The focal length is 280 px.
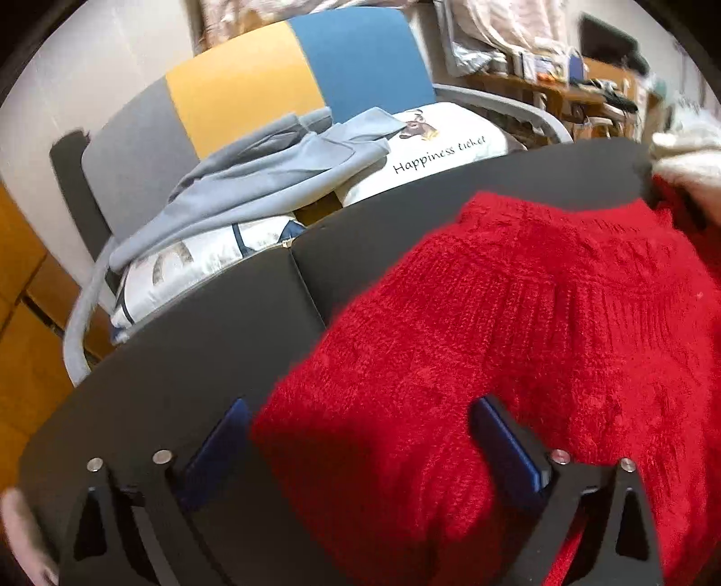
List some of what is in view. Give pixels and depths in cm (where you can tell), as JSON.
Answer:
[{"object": "fuzzy red knit sweater", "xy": [518, 325]}, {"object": "light blue garment", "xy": [271, 176], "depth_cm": 46.5}, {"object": "black table", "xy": [189, 352], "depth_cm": 15.7}]

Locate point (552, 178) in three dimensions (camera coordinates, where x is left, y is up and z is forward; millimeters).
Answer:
(-222, 157, 234)

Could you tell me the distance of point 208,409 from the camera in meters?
0.133

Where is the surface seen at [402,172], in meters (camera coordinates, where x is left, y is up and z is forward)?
(-0.084, 0.276, 0.486)

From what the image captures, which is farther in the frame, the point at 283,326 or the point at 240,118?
the point at 240,118

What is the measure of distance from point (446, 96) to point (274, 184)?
66.2 centimetres

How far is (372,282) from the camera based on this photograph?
17.1 centimetres

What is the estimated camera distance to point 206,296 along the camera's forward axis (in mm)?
184

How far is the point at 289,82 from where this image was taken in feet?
1.712

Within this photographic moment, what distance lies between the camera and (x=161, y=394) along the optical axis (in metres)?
0.141

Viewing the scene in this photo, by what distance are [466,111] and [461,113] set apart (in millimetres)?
38

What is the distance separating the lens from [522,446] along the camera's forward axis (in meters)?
0.064

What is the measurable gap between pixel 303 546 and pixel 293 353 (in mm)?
101

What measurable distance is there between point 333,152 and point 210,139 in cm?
38.7

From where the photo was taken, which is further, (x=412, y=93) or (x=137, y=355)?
(x=412, y=93)

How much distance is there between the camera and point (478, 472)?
0.078 metres

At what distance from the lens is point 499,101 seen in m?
0.525

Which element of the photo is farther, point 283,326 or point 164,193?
point 164,193
